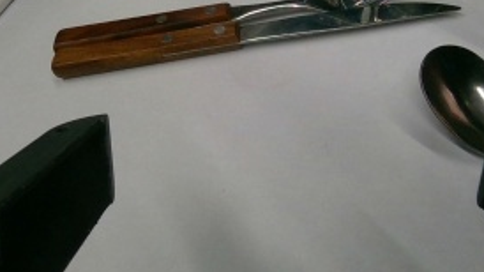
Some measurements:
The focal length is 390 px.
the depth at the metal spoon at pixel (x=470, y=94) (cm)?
The metal spoon at pixel (x=470, y=94) sits about 13.6cm away.
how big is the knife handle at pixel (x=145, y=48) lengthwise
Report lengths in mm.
98mm end to end.
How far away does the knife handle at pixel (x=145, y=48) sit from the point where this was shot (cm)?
19.4cm.
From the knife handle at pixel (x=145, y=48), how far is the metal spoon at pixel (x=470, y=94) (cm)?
It's about 14.6cm.
